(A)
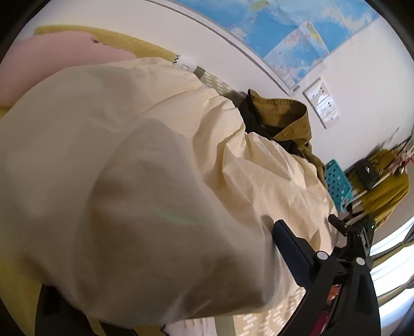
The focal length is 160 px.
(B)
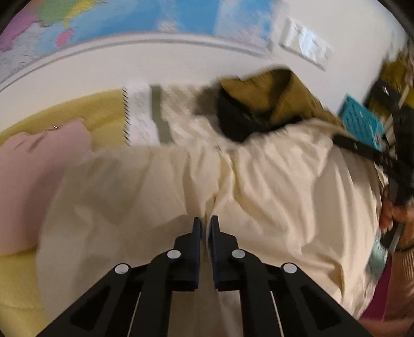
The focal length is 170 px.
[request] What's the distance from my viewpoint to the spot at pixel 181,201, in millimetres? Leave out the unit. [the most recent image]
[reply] 137
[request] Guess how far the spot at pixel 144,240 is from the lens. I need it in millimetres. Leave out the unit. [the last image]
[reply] 113
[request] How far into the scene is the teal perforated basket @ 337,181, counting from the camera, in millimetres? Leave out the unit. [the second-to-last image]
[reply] 689
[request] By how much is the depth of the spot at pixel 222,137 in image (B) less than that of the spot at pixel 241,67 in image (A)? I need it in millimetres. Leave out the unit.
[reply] 49
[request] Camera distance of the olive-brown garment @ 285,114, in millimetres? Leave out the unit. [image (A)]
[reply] 307
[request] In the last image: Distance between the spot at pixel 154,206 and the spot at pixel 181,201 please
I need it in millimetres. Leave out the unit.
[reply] 23
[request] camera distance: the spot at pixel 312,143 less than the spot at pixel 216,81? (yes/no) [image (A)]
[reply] No.
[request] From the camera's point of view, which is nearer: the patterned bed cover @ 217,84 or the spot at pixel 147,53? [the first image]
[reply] spot at pixel 147,53
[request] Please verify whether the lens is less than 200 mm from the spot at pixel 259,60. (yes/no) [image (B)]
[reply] No.
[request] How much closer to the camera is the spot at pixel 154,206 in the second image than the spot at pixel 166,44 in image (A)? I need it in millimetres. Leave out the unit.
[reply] 130
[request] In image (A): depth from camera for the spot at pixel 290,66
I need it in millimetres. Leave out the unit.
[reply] 325
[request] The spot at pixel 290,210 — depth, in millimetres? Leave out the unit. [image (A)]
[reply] 135
